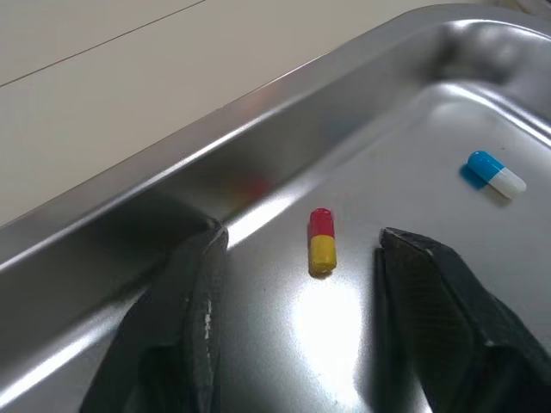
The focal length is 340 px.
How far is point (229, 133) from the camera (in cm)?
9.2
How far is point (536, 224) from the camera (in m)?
0.116
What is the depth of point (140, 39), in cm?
16.2
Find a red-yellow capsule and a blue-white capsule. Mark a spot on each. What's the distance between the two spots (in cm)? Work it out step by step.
Red-yellow capsule: at (322, 254), depth ~ 10.0 cm
Blue-white capsule: at (485, 165), depth ~ 11.7 cm
Gap in the image plane ~ 6.5 cm
Depth gap = 11.7 - 10.0 = 1.7 cm
Straight-line distance = sqrt(gap in the image plane**2 + depth gap**2) = sqrt(6.5**2 + 1.7**2) = 6.7 cm
